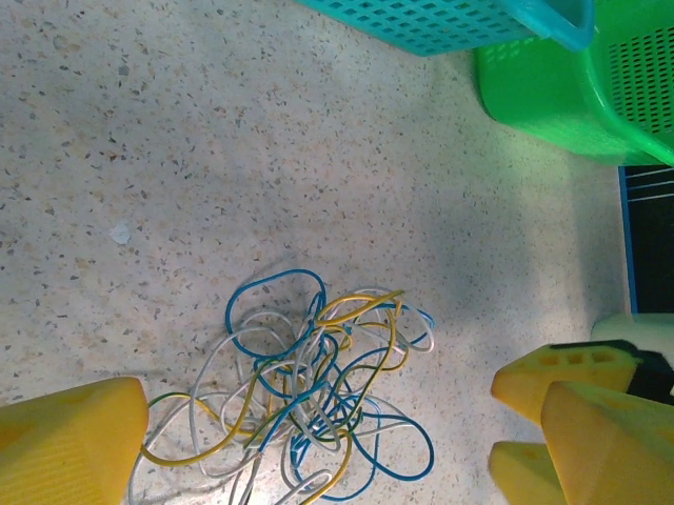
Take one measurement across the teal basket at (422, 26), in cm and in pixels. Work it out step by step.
Real size ≈ 14.2 cm
Edges: (354, 27), (593, 27)
Apparent size = 593 - 354 = 239 px
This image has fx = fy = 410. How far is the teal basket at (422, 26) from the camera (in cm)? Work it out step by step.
Distance from the camera = focal length · real size / apparent size = 410 · 14.2 / 239 = 24.4 cm
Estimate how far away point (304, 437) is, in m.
0.215
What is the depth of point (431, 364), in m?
0.288
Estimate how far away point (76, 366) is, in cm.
15.6
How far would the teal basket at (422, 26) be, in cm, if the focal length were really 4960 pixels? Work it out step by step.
Distance from the camera = focal length · real size / apparent size = 4960 · 14.2 / 239 = 294.7 cm
